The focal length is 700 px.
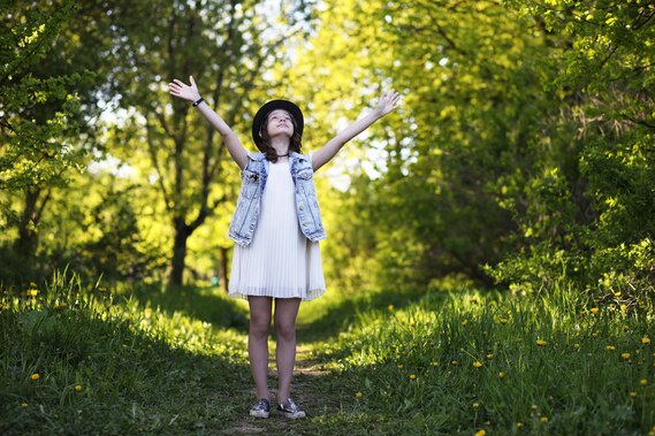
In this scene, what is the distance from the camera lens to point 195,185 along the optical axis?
49.7 feet

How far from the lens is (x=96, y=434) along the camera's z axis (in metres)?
3.97

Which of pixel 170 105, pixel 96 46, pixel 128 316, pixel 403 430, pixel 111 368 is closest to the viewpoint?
pixel 403 430

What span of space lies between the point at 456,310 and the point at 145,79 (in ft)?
25.5

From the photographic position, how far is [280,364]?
195 inches

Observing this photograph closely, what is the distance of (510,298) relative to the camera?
307 inches

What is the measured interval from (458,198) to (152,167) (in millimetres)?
6715

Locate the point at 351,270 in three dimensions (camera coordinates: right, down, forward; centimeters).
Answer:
(76, 165, 2175)

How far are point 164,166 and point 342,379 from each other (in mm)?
9555

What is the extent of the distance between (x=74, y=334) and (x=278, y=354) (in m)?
1.60

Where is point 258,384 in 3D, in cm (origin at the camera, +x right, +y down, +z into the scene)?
(-48, 117, 489)

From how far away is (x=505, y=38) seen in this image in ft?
40.3

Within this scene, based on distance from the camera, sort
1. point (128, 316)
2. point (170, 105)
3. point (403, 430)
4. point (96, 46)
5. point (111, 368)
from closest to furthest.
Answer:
point (403, 430)
point (111, 368)
point (128, 316)
point (96, 46)
point (170, 105)

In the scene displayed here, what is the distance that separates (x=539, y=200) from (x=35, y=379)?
618 cm

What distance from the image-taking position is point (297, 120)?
517 cm

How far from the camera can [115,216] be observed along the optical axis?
11.3 metres

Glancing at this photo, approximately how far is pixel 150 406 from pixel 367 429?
4.88 ft

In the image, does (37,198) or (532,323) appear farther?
(37,198)

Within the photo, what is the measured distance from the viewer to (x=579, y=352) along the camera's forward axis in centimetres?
468

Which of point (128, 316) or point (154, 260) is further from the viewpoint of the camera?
point (154, 260)

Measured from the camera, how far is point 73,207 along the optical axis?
1111cm

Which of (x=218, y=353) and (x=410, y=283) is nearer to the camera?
(x=218, y=353)

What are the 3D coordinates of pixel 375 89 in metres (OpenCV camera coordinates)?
(0.99, -2.64, 14.29)
